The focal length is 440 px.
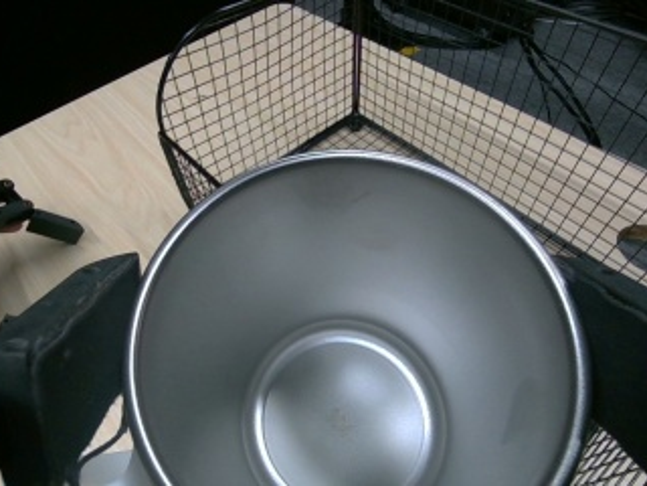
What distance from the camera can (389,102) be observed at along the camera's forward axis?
1.569 feet

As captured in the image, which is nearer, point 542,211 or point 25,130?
point 542,211

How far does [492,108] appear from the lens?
1.534 feet

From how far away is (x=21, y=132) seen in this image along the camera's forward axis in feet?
1.543

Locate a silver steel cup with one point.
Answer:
(348,343)

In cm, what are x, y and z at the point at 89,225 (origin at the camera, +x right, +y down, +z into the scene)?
(-21.2, -1.5, 38.7)

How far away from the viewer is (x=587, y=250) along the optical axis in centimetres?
35.3

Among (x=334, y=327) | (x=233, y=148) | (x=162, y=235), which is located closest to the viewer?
(x=334, y=327)

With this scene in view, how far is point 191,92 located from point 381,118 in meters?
0.223

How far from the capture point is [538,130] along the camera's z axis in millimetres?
442

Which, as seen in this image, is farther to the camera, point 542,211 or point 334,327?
point 542,211

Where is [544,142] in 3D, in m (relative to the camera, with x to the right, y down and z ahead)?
(0.208, -0.094, 0.425)

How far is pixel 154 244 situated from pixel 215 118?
0.556 feet

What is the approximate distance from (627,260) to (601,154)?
0.116m

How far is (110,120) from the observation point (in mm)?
477

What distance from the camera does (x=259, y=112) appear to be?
472 millimetres

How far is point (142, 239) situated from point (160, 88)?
0.473 feet

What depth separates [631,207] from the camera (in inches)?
15.04
